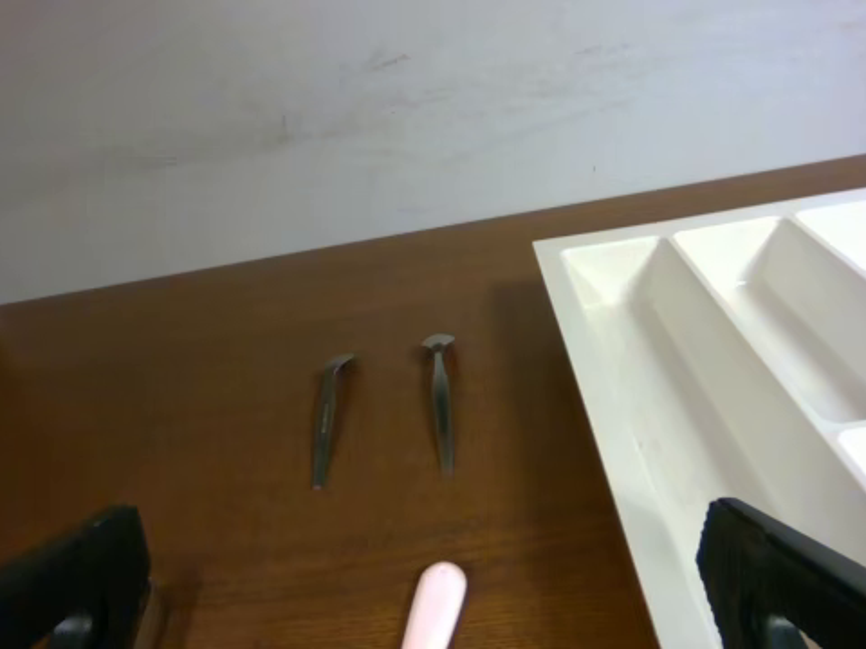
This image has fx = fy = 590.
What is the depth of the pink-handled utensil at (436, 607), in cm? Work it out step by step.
Actual span ≈ 1.9 cm
Edges: (414, 602), (458, 613)
Span in the image = sqrt((458 - 414)^2 + (613 - 602)^2) = 45 px
Depth = focal length * actual span / span in the image = 590 * 1.9 / 45 = 24.9 cm
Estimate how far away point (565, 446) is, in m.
0.326
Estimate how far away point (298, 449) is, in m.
0.364
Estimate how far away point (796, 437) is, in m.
0.255
